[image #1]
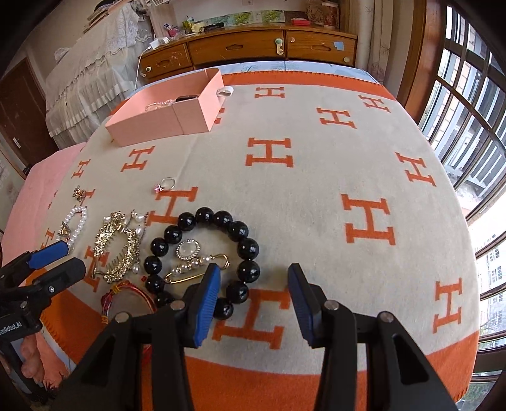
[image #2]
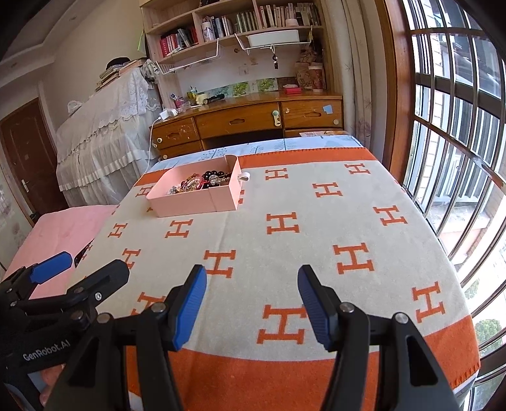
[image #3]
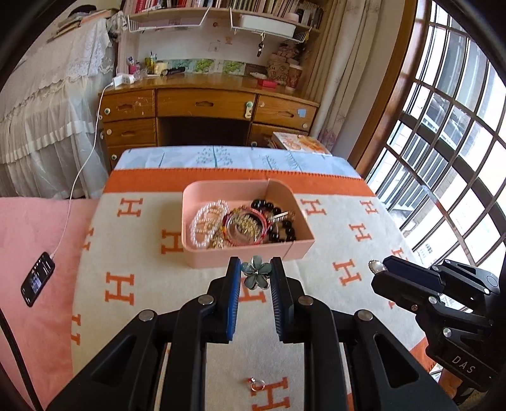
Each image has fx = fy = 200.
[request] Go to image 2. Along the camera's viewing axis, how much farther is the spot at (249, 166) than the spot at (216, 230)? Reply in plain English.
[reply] Around 155 mm, I think.
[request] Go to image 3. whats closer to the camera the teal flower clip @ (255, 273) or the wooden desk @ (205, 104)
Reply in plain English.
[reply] It looks like the teal flower clip is nearer.
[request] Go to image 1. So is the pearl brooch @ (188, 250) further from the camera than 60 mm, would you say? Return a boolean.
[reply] True
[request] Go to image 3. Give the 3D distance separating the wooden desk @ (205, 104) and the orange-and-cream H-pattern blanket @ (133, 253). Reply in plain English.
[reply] That's roughly 825 mm.
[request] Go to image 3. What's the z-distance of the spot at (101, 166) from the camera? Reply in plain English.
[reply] I'd estimate 932 mm.
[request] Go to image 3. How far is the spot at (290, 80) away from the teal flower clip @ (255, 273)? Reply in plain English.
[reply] Close to 1190 mm.
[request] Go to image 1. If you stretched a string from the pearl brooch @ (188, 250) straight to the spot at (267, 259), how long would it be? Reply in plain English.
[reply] About 60 mm apart.
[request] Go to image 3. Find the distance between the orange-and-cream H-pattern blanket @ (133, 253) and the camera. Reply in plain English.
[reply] I'd estimate 242 mm.
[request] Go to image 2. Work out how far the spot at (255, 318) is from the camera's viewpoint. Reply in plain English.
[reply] It's roughly 180 mm from the lens.
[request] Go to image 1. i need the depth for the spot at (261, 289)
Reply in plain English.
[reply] The camera is 124 mm from the spot at (261, 289).
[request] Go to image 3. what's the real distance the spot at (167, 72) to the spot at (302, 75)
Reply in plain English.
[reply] About 862 mm.
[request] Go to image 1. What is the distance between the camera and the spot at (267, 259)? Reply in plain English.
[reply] It's about 134 mm away.
